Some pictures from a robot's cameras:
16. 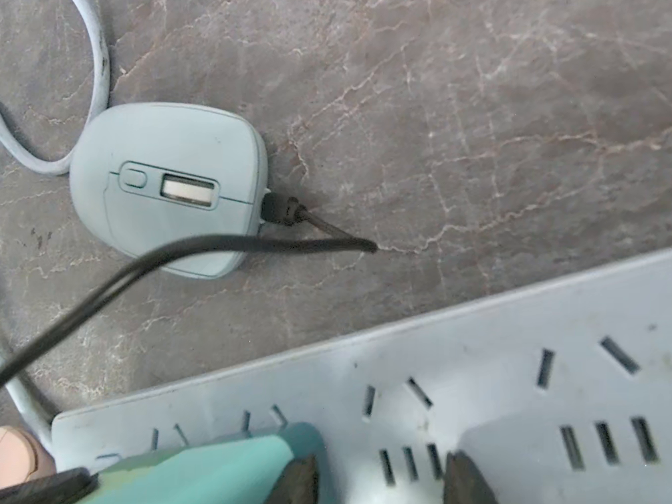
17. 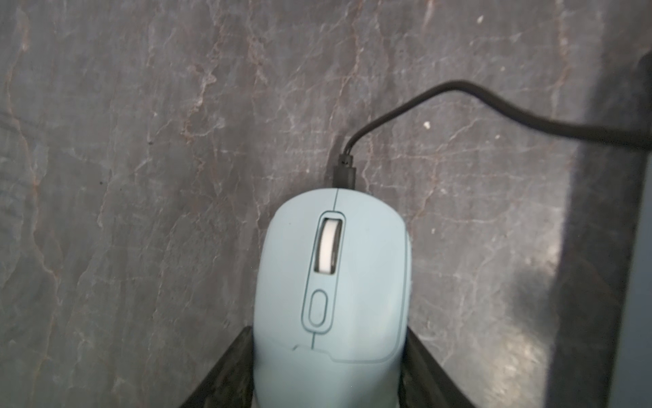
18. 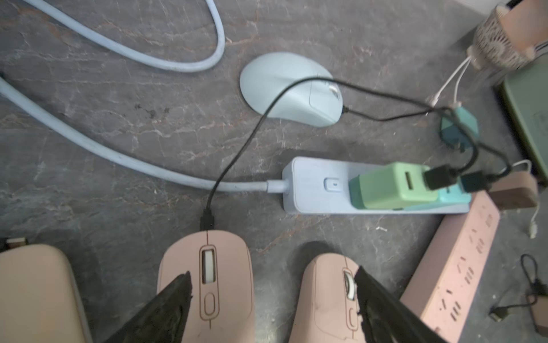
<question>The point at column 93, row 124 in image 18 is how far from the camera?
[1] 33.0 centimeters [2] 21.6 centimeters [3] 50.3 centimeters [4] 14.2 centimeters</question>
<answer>[4] 14.2 centimeters</answer>
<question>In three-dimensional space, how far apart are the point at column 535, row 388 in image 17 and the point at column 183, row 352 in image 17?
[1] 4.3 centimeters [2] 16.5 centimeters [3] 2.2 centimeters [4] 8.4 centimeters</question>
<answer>[2] 16.5 centimeters</answer>
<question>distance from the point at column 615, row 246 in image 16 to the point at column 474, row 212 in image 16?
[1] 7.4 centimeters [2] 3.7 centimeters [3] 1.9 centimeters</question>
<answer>[2] 3.7 centimeters</answer>
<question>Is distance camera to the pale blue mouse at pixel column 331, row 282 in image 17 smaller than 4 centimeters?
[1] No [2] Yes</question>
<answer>[1] No</answer>
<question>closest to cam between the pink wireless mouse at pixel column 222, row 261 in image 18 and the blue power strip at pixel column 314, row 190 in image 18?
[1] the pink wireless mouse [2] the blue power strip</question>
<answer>[1] the pink wireless mouse</answer>
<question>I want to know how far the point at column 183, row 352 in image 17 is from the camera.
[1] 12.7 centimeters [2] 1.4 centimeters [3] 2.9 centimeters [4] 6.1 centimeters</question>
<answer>[1] 12.7 centimeters</answer>
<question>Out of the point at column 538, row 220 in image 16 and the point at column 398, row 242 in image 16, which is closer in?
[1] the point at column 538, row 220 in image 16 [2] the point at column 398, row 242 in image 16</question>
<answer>[1] the point at column 538, row 220 in image 16</answer>
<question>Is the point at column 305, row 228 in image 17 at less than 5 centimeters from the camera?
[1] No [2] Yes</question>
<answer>[1] No</answer>
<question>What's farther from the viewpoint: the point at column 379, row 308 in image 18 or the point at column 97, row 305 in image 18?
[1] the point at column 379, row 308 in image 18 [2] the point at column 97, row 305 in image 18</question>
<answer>[2] the point at column 97, row 305 in image 18</answer>
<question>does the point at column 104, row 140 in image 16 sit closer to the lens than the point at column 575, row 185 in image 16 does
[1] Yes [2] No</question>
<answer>[2] No</answer>
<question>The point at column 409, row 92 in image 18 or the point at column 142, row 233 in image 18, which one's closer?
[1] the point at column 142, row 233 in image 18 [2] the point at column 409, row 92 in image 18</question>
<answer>[1] the point at column 142, row 233 in image 18</answer>
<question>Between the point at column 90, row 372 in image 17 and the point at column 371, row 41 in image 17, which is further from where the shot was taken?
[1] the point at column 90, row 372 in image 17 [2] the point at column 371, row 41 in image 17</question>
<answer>[1] the point at column 90, row 372 in image 17</answer>
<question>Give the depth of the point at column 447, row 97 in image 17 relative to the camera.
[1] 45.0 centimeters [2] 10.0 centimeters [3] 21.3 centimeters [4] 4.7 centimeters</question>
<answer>[2] 10.0 centimeters</answer>
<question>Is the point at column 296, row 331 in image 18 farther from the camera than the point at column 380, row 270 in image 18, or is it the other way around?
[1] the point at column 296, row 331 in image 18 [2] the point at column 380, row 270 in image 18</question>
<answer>[2] the point at column 380, row 270 in image 18</answer>
